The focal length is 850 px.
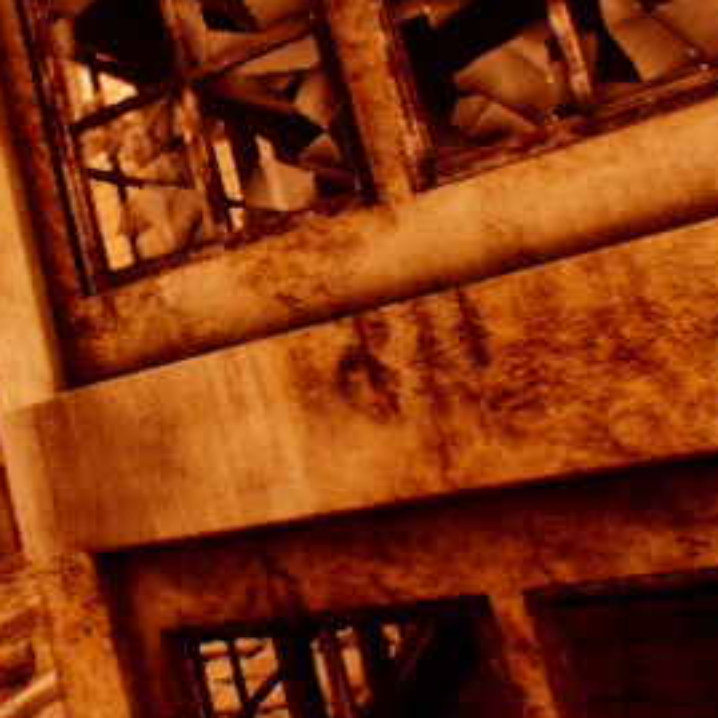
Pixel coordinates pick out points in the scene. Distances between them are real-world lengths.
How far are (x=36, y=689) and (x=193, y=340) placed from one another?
8837 millimetres

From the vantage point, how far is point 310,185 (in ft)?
26.3

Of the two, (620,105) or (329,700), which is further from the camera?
(329,700)

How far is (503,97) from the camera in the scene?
11.3 metres

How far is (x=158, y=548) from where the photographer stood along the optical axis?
3.58 metres

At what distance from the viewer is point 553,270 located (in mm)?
2953

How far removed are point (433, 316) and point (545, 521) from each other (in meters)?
0.80

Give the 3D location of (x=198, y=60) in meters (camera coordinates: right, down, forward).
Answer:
(-1.19, -2.19, 5.98)

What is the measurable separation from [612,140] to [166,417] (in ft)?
6.27

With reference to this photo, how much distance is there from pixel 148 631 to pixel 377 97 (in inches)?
93.9

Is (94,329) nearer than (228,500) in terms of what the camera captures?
No

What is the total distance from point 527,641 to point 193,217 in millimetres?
3255

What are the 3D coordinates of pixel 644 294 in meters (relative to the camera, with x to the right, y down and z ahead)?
(0.86, -0.22, 2.89)

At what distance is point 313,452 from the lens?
10.6 feet

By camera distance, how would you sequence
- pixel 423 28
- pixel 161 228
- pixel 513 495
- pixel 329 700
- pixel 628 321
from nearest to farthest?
pixel 628 321, pixel 513 495, pixel 423 28, pixel 329 700, pixel 161 228

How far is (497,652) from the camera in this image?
3.30 m

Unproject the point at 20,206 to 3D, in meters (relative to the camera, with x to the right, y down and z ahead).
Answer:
(-1.52, -0.68, 3.57)

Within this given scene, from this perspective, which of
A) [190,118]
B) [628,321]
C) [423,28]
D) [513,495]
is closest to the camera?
[628,321]

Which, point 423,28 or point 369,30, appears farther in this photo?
point 423,28

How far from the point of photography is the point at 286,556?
343cm

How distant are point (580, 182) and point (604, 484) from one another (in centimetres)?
101

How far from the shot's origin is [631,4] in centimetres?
900

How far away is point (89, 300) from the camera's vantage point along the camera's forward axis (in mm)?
3585
